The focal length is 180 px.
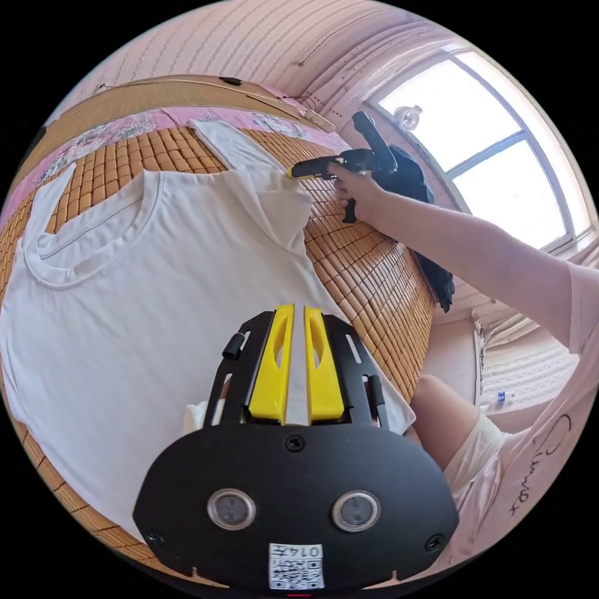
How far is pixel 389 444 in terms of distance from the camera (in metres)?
0.043

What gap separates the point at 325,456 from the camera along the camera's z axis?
4.2 cm

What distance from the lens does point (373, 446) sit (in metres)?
0.043

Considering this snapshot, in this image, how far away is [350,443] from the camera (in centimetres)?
4.5

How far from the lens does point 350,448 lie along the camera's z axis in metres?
0.043

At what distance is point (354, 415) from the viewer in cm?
5.8

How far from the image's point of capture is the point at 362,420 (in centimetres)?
5.6

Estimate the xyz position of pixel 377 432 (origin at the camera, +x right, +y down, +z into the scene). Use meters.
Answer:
(0.025, 0.043, 0.047)

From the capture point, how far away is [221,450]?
0.041 meters

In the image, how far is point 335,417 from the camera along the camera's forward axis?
60 millimetres

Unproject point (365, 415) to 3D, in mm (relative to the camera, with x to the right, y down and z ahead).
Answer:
(25, 43, 58)
